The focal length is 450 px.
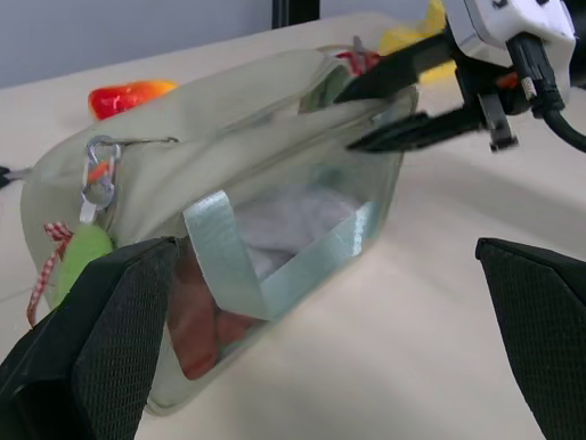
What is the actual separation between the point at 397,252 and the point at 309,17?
714 millimetres

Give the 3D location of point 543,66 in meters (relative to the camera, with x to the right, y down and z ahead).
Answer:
(0.103, -0.063, 0.185)

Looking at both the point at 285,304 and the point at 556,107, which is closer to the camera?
the point at 556,107

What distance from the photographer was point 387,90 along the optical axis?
0.262 meters

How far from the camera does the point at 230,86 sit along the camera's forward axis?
257 millimetres

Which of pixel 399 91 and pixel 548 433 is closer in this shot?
pixel 548 433

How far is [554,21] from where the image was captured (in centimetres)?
18.7

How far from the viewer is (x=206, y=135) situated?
0.729 ft

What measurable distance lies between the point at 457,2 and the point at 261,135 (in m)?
0.106

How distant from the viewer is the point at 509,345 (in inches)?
3.57

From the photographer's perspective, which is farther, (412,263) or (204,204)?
(412,263)

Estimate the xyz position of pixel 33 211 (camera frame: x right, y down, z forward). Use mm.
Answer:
(-124, -4, 212)

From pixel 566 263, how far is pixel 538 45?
0.147 meters

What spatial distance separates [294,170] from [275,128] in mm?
24

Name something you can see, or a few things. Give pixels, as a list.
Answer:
- green plush keychain (79, 265)

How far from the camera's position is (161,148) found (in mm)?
200

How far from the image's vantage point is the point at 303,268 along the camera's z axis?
30.2cm

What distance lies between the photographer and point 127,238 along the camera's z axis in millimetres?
181
